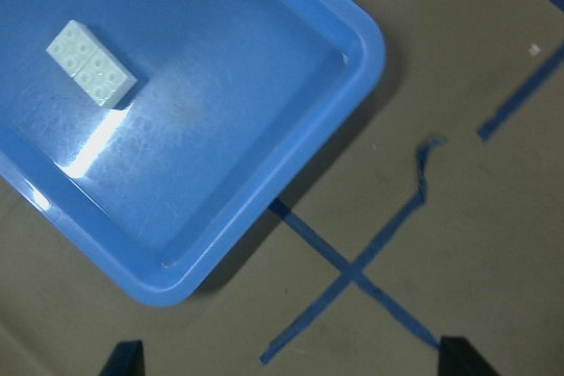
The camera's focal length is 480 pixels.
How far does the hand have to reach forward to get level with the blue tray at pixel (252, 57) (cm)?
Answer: 22.1
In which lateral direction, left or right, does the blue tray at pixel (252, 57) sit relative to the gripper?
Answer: left
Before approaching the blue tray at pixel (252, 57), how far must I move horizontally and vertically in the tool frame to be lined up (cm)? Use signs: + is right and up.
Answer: (-1.3, 12.8)
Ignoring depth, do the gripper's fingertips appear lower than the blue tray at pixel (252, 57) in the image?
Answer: yes
